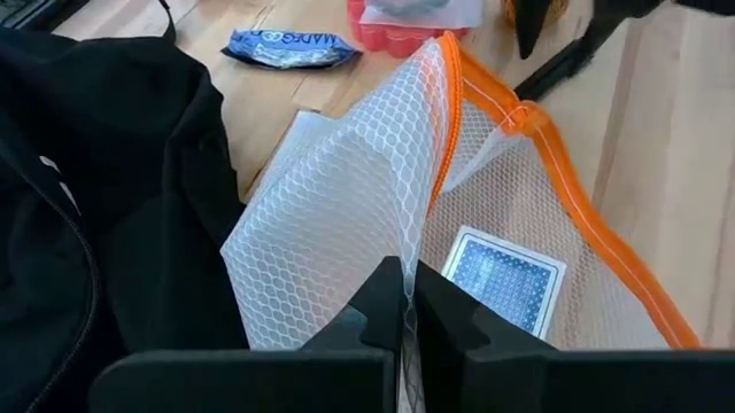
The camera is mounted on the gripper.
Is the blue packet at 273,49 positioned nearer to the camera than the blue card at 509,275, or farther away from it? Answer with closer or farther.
farther
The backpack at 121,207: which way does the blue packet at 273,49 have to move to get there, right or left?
left
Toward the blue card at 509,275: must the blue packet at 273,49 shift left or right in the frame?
right
